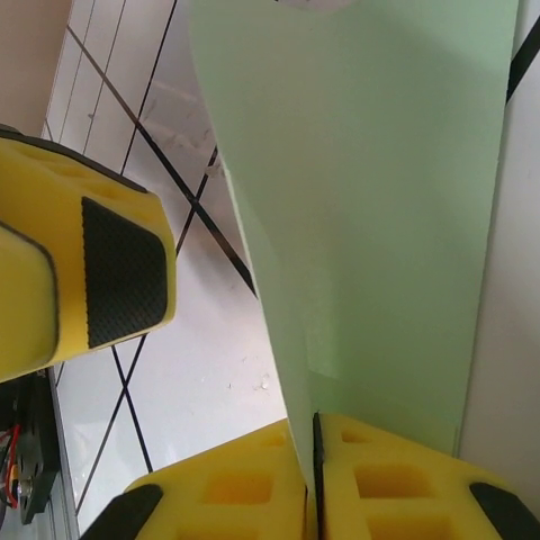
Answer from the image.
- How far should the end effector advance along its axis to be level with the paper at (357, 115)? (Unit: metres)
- 0.045 metres
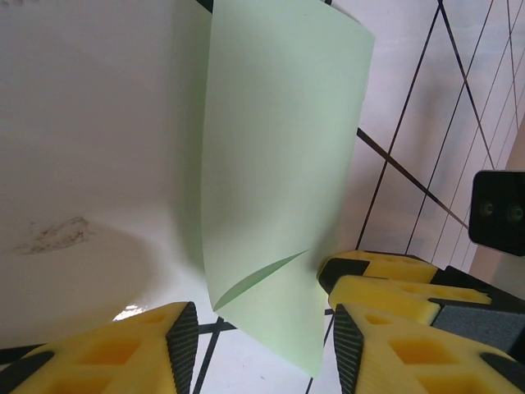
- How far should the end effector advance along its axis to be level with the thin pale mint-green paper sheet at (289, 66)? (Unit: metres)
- 0.058 metres
